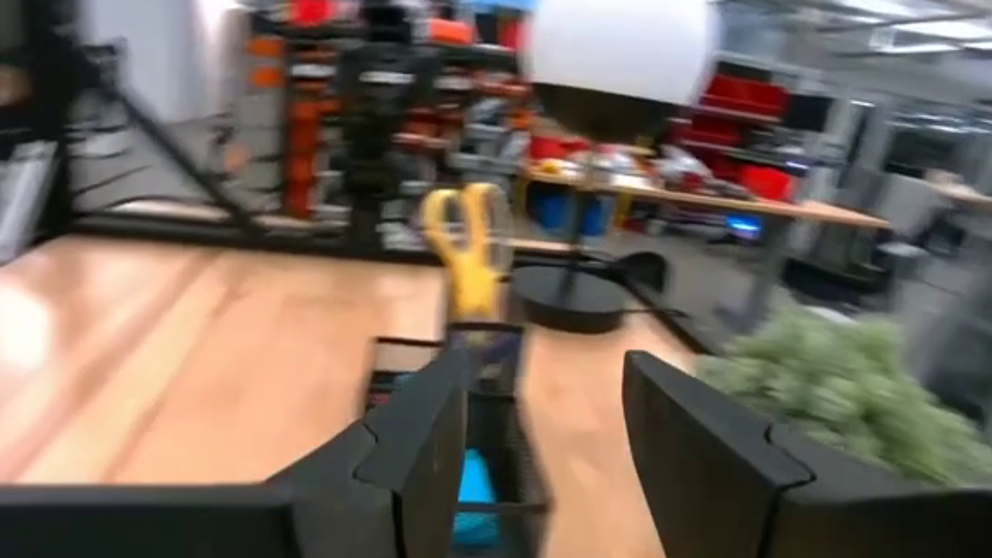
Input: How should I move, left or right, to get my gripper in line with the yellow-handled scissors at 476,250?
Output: left
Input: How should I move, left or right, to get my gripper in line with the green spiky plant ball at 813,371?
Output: right
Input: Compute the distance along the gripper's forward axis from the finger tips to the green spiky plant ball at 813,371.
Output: 15.9 centimeters
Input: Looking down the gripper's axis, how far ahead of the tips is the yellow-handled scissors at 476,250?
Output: 27.8 centimeters
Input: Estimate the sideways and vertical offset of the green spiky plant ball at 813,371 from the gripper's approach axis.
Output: 16.1 centimeters right / 9.2 centimeters down
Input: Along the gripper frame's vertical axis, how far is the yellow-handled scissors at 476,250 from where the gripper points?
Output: 6.4 centimeters down
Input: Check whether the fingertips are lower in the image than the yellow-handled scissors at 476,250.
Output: yes
